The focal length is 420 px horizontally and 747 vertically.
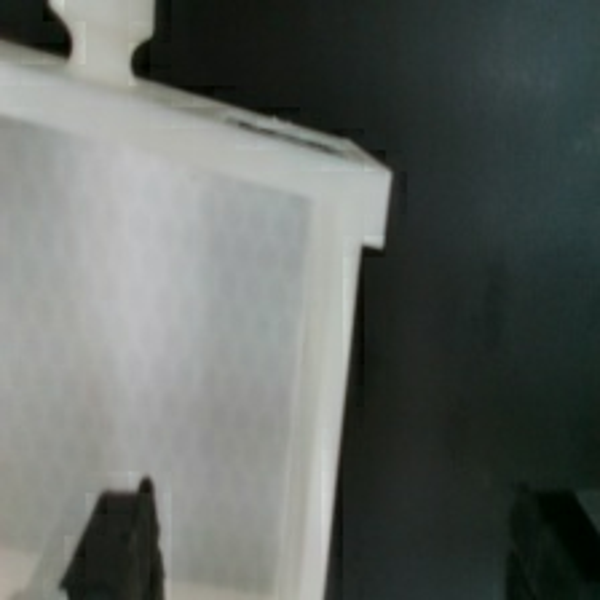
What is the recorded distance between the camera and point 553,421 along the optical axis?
12.8 centimetres

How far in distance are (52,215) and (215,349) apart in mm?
46

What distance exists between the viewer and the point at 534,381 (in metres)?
0.126

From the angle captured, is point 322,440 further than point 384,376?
No

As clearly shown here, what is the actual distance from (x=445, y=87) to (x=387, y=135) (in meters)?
0.017

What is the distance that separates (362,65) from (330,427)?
5.8 cm

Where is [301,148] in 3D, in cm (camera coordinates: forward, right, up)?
(7.2, -0.1, 1.4)

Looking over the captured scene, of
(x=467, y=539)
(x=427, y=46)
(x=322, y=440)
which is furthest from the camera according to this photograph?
(x=467, y=539)

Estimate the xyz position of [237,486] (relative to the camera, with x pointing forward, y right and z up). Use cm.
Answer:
(12.5, -2.0, -3.2)

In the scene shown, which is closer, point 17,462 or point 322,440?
point 322,440

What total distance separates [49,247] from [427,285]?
0.102m

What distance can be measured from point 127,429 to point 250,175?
71 millimetres

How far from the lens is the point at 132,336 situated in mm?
116

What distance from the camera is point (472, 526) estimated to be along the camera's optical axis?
13.2 cm

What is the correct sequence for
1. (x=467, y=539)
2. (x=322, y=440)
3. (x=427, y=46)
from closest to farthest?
(x=322, y=440) < (x=427, y=46) < (x=467, y=539)

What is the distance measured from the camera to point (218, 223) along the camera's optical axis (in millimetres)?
114

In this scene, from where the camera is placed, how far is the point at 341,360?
76 millimetres

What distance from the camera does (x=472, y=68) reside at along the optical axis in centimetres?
11.2

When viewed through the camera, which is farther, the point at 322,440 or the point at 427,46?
the point at 427,46

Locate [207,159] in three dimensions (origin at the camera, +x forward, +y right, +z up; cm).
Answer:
(7.1, -1.6, 1.3)

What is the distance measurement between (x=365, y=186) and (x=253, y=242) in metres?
0.048

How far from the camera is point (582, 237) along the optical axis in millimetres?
120

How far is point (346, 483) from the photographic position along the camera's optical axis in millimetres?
128
